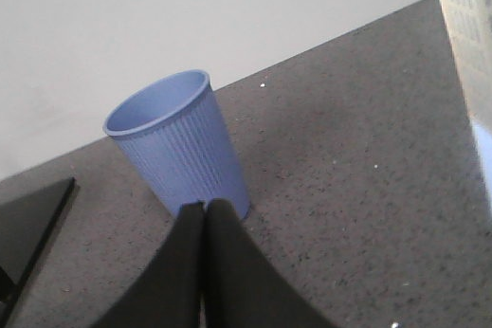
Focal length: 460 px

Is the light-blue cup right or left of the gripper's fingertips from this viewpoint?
Left

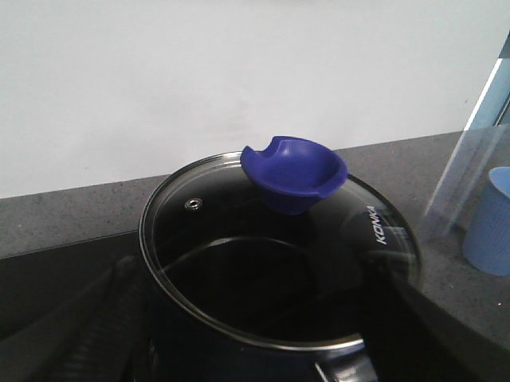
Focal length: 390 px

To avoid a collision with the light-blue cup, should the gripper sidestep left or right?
Left

